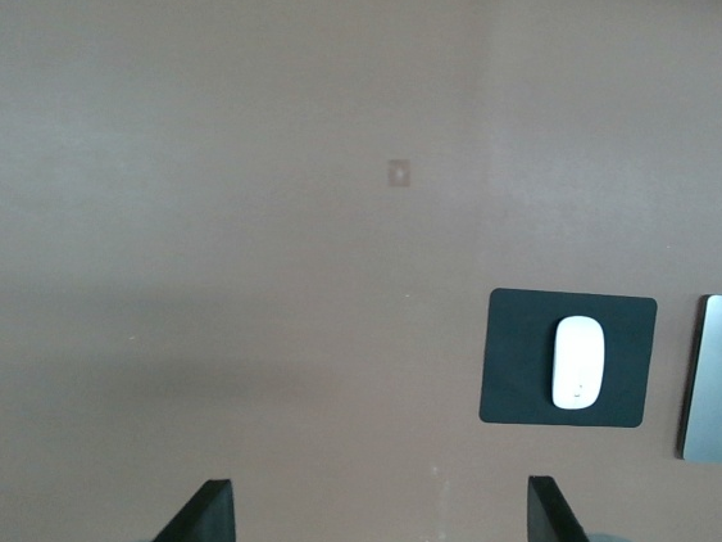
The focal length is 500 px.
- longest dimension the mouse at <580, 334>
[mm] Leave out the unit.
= 109
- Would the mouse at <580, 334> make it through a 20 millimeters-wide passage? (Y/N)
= N
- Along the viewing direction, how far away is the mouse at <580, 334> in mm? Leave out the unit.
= 578
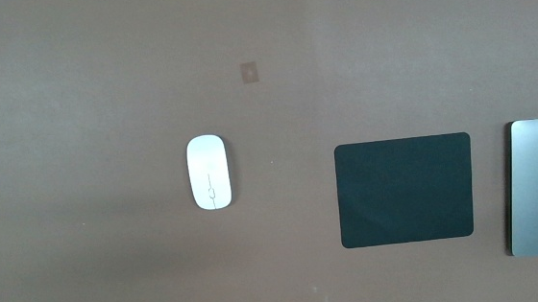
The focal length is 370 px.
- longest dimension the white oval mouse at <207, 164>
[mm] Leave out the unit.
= 114
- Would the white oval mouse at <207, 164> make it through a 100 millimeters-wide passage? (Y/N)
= Y
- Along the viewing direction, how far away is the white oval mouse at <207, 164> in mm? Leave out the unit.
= 561
